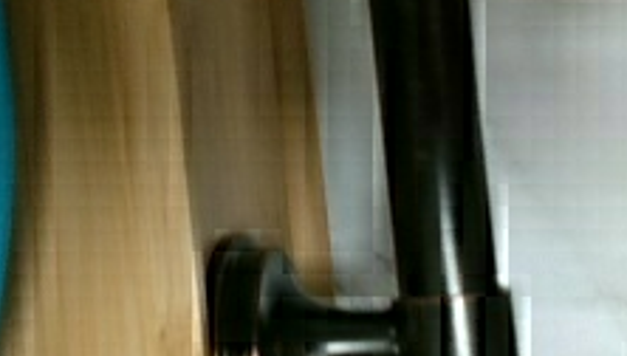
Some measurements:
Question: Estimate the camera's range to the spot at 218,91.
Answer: About 19.9 cm

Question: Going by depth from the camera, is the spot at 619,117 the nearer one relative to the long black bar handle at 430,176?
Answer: No

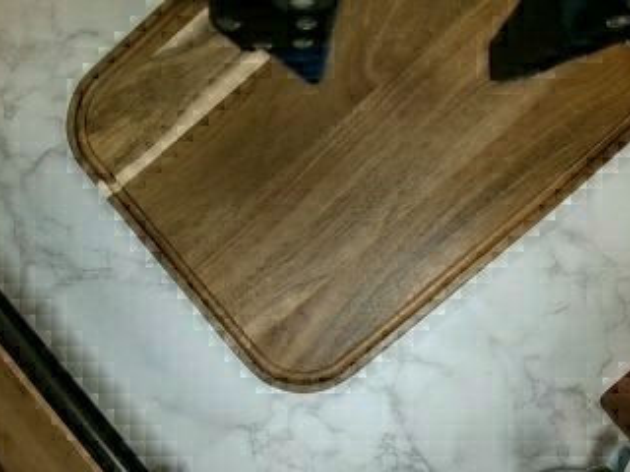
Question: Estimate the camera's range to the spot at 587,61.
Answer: About 46.0 cm

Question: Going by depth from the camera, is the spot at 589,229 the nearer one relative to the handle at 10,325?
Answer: No

